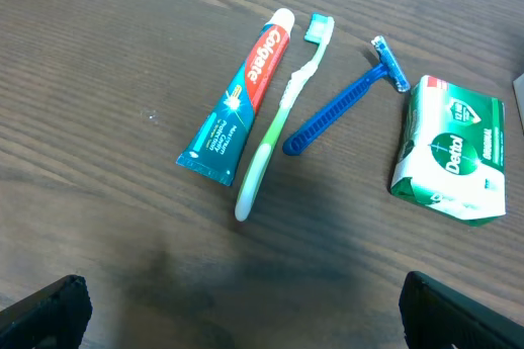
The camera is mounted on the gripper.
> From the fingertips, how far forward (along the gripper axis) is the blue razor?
6.9 in.
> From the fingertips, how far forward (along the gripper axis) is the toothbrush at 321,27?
8.3 in.
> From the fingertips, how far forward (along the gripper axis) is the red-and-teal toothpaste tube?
4.3 in.
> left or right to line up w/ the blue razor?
Right.
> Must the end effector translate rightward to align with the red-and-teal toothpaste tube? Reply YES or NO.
NO.
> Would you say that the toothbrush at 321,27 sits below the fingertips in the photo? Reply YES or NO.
NO.
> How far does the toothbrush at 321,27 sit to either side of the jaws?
2.6 in right.
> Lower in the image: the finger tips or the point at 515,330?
The point at 515,330.
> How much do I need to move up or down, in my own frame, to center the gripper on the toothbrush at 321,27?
2.5 in up.
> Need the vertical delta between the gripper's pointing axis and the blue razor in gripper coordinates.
1.5 in up.
